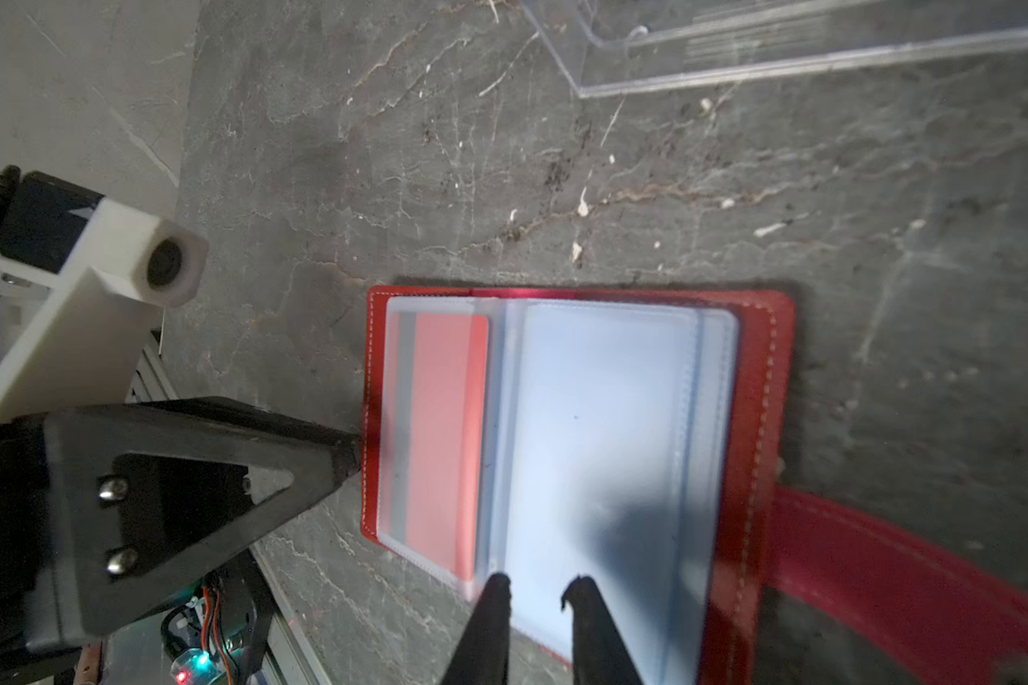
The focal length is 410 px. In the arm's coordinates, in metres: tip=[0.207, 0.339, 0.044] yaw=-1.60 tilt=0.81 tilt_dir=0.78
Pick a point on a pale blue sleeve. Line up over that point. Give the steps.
Pale blue sleeve: pixel (612, 438)
Spot straight below the gripper: (587, 559)
Error right in the image ≈ 0.009 m
Error up in the image ≈ 0.031 m
Image right, in the arm's axes = (cos(yaw), sin(yaw)) = (cos(-1.60), sin(-1.60)) = (-0.029, -1.000)
Image up, in the arm's axes = (-sin(yaw), cos(yaw)) = (1.000, -0.029)
Move = error right × image right + error up × image up = 0.009 × (-0.029, -1.000) + 0.031 × (1.000, -0.029) = (0.031, -0.010) m
Target = tip + move = (0.207, 0.339) + (0.031, -0.010) = (0.238, 0.329) m
Distance to move = √(0.031² + (-0.010)²) = 0.033 m
Lined up before the move (within 0.02 m)? 0.033 ≥ 0.02, so no
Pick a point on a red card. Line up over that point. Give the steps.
Red card: pixel (444, 438)
Spot straight below the gripper: (587, 559)
Error right in the image ≈ -0.057 m
Error up in the image ≈ 0.027 m
Image right, in the arm's axes = (cos(yaw), sin(yaw)) = (cos(-1.60), sin(-1.60)) = (-0.029, -1.000)
Image up, in the arm's axes = (-sin(yaw), cos(yaw)) = (1.000, -0.029)
Move = error right × image right + error up × image up = -0.057 × (-0.029, -1.000) + 0.027 × (1.000, -0.029) = (0.029, 0.056) m
Target = tip + move = (0.207, 0.339) + (0.029, 0.056) = (0.236, 0.395) m
Distance to move = √(0.029² + 0.056²) = 0.063 m
Lined up before the move (within 0.02 m)? 0.063 ≥ 0.02, so no
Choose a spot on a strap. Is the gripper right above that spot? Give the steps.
Strap: pixel (926, 595)
Spot straight below the gripper: (587, 559)
Error right in the image ≈ 0.070 m
Error up in the image ≈ 0.008 m, after correcting for the viewing angle (in raw pixels, the point is below the landing spot)
Image right, in the arm's axes = (cos(yaw), sin(yaw)) = (cos(-1.60), sin(-1.60)) = (-0.029, -1.000)
Image up, in the arm's axes = (-sin(yaw), cos(yaw)) = (1.000, -0.029)
Move = error right × image right + error up × image up = 0.070 × (-0.029, -1.000) + 0.008 × (1.000, -0.029) = (0.006, -0.070) m
Target = tip + move = (0.207, 0.339) + (0.006, -0.070) = (0.213, 0.269) m
Distance to move = √(0.006² + (-0.070)²) = 0.070 m
Lined up (within 0.02 m)? 0.070 ≥ 0.02, so no
